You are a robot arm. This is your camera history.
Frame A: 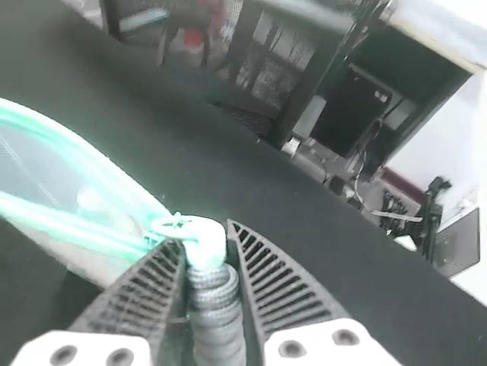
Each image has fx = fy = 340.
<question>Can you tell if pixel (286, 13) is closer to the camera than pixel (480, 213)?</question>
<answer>Yes</answer>
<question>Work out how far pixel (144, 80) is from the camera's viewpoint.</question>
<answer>0.540 m</answer>
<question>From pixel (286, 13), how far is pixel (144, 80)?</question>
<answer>0.243 m</answer>
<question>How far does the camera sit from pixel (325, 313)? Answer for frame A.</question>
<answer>0.086 m</answer>
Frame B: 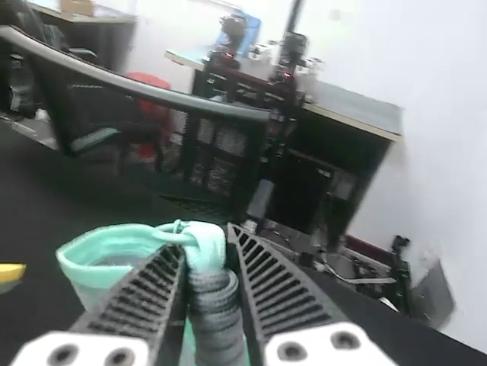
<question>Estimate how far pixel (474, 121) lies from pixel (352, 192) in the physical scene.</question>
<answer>0.641 m</answer>
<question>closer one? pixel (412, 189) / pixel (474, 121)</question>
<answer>Pixel (474, 121)</answer>
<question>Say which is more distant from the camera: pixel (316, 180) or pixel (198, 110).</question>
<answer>Pixel (316, 180)</answer>
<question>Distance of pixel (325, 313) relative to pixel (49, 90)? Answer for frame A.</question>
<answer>0.491 m</answer>
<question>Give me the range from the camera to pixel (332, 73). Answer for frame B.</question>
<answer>1.900 m</answer>
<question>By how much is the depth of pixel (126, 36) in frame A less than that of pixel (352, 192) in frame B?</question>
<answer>1.148 m</answer>
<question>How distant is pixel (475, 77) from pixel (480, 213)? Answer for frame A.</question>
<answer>0.629 m</answer>
